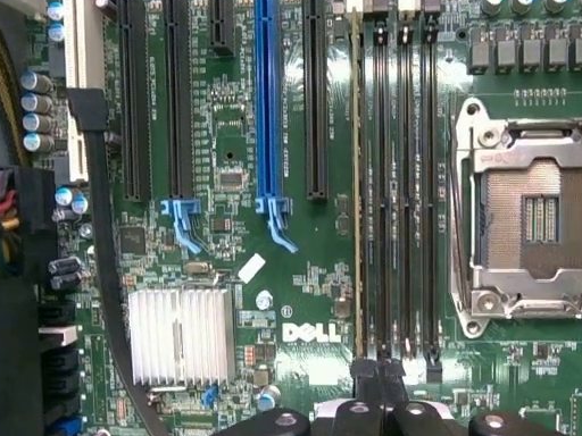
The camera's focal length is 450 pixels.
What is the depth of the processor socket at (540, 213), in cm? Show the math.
Physical size: about 8.3 cm
Edge pixels: (540, 120), (542, 317)
Size in pixels = sqrt((542 - 540)^2 + (317 - 120)^2) = 197 px
Distance from the camera = focal length * physical size / size in pixels = 450 * 8.3 / 197 = 19.0 cm
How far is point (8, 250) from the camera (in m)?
0.17
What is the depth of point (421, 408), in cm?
11.1
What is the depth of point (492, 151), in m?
0.19
